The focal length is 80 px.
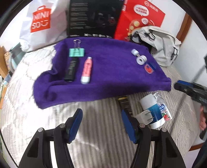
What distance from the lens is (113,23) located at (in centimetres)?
24.9

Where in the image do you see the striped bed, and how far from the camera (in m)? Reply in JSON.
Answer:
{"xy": [90, 122], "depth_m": 0.136}

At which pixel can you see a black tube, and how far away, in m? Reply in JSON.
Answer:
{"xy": [70, 70], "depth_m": 0.171}

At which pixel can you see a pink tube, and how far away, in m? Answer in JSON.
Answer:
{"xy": [87, 70], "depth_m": 0.177}

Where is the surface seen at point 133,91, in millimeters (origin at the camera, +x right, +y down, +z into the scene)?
(70, 4, 167)

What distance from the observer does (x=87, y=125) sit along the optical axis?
13.2 centimetres

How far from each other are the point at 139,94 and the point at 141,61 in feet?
0.415

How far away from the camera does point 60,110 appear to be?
0.450 ft

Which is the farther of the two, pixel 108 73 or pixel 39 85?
pixel 108 73

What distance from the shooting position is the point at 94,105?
0.155 m

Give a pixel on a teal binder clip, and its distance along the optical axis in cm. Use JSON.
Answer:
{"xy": [76, 52], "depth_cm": 20.7}

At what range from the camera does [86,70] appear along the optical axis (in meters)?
0.177

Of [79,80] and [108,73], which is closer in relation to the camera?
[79,80]

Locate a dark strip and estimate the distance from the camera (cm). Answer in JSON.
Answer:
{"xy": [126, 104], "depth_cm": 15.5}

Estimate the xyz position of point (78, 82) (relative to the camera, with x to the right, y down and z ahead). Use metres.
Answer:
(-0.051, -0.014, 0.169)

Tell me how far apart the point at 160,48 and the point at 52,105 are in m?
0.422

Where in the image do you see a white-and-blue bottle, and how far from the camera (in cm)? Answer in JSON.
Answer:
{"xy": [153, 110], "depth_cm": 13.4}

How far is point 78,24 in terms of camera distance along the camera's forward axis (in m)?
0.234

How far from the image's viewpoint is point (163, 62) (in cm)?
27.6

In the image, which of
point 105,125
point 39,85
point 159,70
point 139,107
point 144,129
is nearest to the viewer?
point 144,129

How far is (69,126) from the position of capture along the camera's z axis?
7.3 centimetres

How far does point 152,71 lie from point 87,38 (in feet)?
0.806

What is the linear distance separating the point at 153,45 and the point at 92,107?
0.325m
